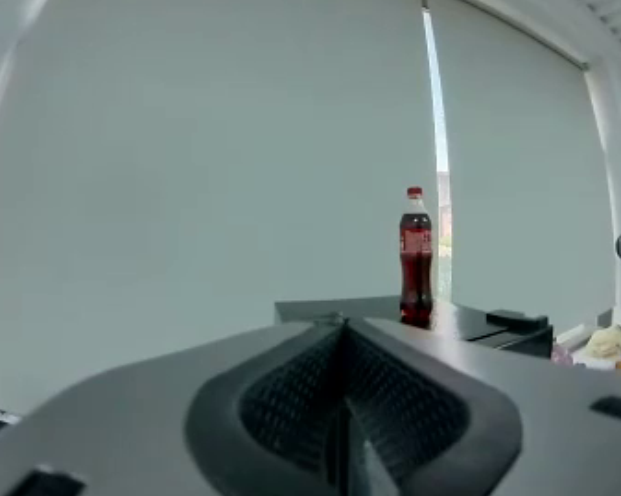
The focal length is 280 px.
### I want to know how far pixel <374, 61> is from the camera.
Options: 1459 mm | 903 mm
903 mm

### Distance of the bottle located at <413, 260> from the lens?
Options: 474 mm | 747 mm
474 mm

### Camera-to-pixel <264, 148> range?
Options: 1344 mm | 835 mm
835 mm

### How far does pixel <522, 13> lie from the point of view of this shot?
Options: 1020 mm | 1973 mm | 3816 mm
1020 mm

